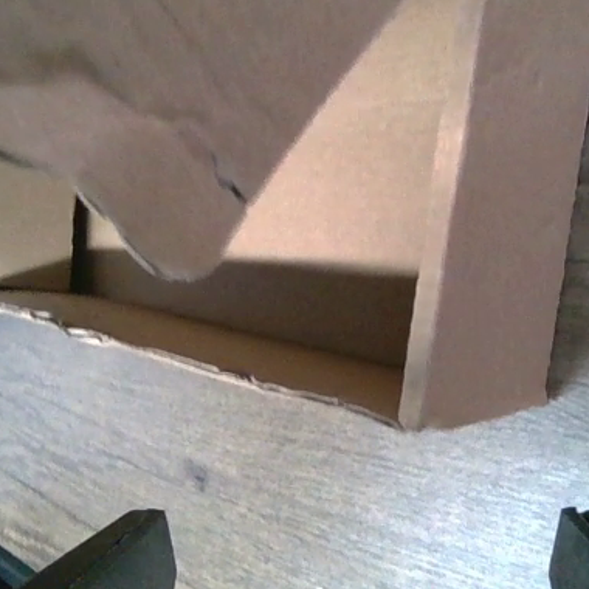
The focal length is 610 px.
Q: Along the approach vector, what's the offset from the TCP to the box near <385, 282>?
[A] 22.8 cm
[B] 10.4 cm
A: B
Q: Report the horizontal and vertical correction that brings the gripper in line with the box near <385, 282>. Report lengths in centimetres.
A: Right: 0.7 cm, then up: 0.5 cm
